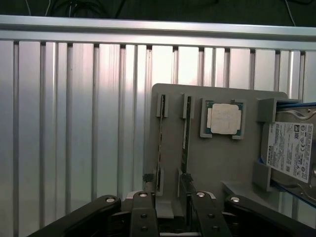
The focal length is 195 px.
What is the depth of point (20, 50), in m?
0.29
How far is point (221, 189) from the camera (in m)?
0.29
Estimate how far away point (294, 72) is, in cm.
30.1
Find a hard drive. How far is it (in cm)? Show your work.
Pixel: (290, 148)
Edge pixels: (288, 104), (288, 191)
Apparent size = 191 - 104 = 87 px
Physical size ≈ 10.7 cm
Depth = focal length × physical size / apparent size = 195 × 10.7 / 87 = 24.0 cm
